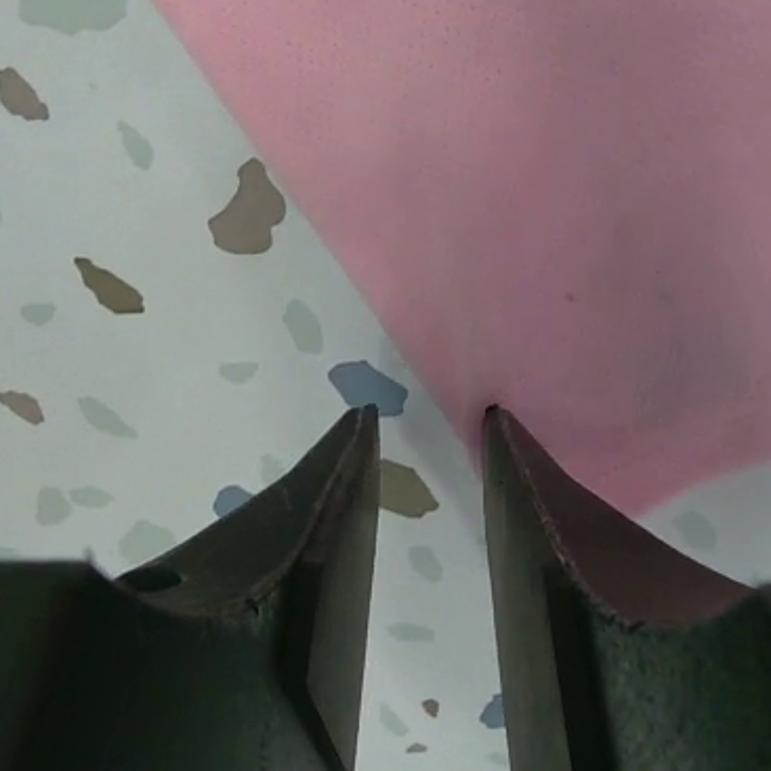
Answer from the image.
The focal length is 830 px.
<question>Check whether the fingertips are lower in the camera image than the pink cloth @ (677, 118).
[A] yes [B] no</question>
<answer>A</answer>
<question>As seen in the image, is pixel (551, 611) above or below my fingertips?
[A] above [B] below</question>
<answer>B</answer>
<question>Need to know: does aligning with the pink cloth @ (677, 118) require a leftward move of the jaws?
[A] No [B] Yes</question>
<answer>A</answer>
